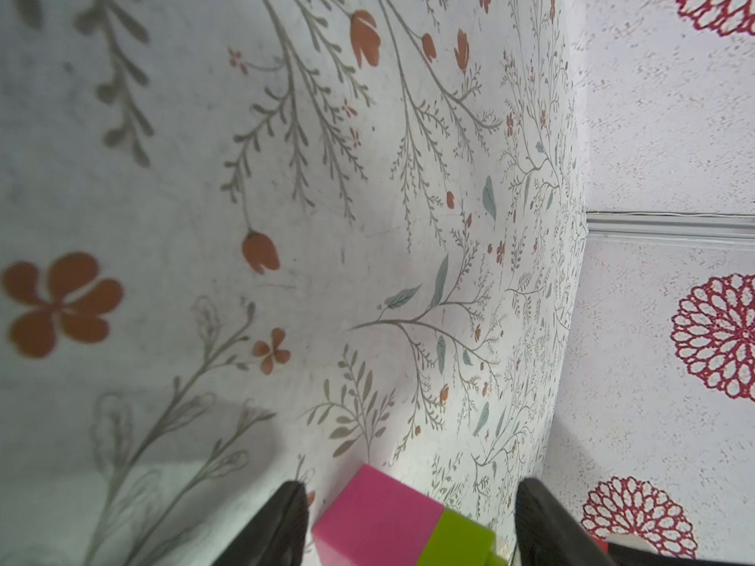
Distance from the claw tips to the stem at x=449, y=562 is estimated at 26mm.
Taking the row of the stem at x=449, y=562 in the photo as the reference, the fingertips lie above it.
